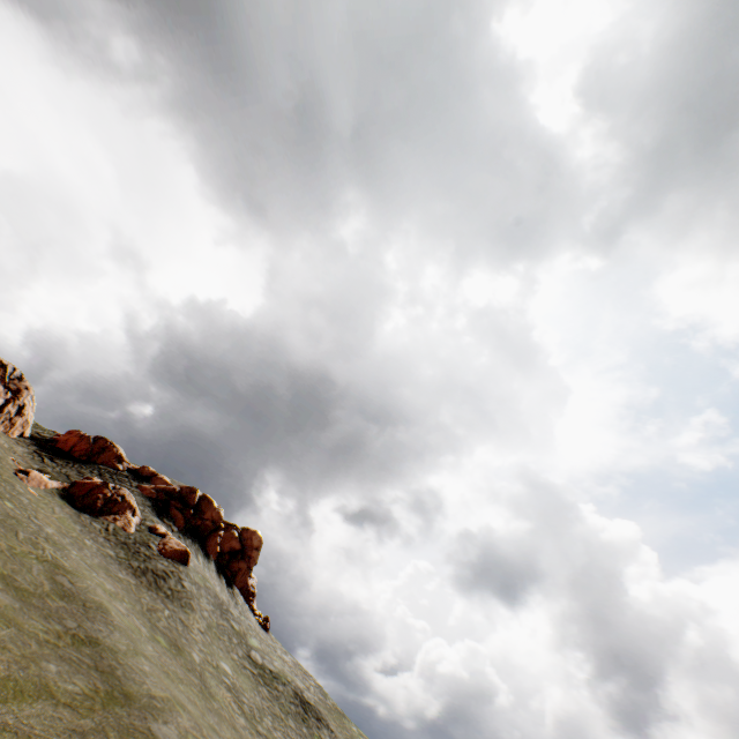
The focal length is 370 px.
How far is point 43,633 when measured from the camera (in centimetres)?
1254

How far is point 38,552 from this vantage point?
17.8 metres

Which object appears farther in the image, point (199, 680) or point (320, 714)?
point (320, 714)

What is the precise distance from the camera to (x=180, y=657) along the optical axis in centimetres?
2009

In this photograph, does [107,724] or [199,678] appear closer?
[107,724]

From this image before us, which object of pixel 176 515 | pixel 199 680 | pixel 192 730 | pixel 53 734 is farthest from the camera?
pixel 176 515

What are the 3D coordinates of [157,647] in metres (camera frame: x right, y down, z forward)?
(-10.71, 14.03, 18.67)

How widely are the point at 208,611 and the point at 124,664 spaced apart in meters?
16.8

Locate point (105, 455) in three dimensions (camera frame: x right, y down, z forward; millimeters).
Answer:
(-30526, 9953, 42750)

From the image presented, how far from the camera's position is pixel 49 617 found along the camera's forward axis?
1366 cm

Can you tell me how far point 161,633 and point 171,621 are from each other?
265 cm

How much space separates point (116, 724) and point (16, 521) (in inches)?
544

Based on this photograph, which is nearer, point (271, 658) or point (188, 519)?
point (271, 658)

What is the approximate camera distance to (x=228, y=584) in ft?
145

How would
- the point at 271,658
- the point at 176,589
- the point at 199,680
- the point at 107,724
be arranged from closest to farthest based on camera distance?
the point at 107,724, the point at 199,680, the point at 176,589, the point at 271,658

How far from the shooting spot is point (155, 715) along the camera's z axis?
40.1 ft

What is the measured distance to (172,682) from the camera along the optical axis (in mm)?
16094

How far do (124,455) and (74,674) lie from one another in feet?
127

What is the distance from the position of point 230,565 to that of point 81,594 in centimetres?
3525

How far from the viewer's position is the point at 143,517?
3422 centimetres

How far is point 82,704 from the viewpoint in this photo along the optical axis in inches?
417

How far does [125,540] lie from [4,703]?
2331 centimetres

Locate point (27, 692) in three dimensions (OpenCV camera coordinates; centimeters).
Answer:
(-898, 847, 970)
